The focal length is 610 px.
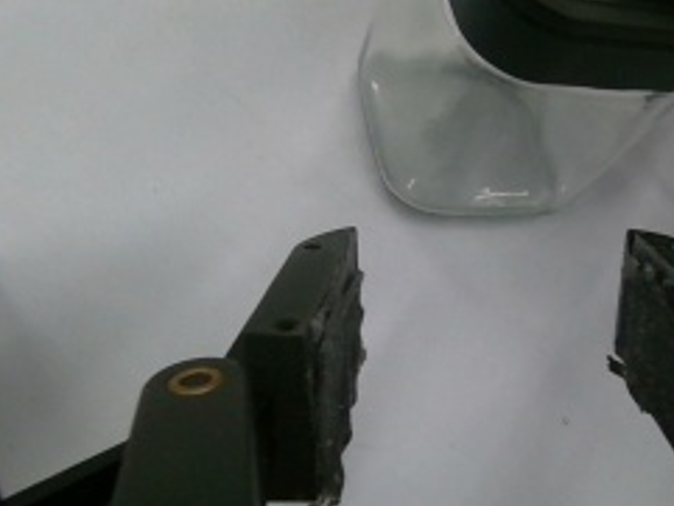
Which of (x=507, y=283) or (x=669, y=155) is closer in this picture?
(x=507, y=283)

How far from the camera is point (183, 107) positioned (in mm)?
188

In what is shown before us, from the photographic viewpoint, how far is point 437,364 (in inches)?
6.53

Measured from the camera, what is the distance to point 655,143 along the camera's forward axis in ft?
0.76

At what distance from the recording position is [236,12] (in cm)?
21.0

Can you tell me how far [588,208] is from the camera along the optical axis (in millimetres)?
205

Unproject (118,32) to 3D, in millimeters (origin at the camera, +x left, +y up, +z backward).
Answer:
(65, 67, -195)

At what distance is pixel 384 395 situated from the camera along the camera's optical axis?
0.520 feet

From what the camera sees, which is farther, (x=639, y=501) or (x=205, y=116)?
(x=205, y=116)

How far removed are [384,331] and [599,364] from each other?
0.07m

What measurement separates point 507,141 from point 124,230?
11.9cm

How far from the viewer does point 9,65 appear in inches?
7.17

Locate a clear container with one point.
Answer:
(468, 143)

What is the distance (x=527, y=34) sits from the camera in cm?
12.8

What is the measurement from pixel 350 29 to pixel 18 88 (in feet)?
0.34

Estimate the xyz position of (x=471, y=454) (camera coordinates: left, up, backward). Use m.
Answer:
(-0.036, -0.053, -0.156)

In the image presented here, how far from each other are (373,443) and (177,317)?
0.191 ft

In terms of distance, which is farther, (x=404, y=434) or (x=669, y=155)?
(x=669, y=155)
